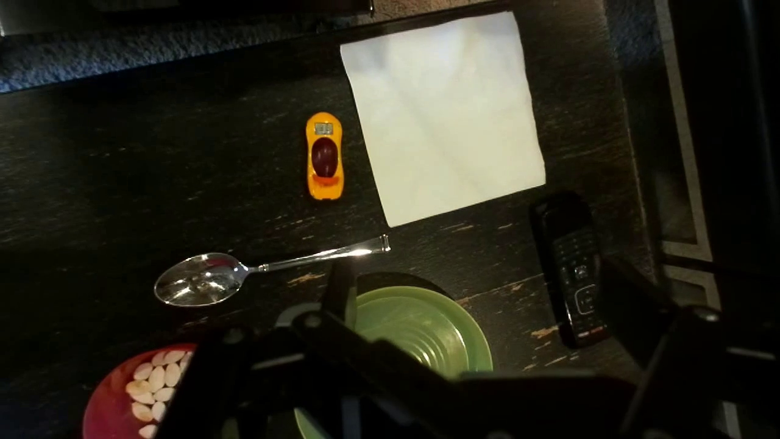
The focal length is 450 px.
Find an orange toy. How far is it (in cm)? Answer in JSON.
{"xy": [323, 125], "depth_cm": 37.4}
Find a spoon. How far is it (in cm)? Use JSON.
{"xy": [202, 281], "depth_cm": 35.8}
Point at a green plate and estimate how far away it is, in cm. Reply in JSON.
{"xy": [410, 316], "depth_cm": 41.8}
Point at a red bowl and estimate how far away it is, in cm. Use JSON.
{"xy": [109, 422], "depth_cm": 35.8}
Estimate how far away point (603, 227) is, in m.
0.454
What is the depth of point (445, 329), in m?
0.425
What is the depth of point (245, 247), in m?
0.381
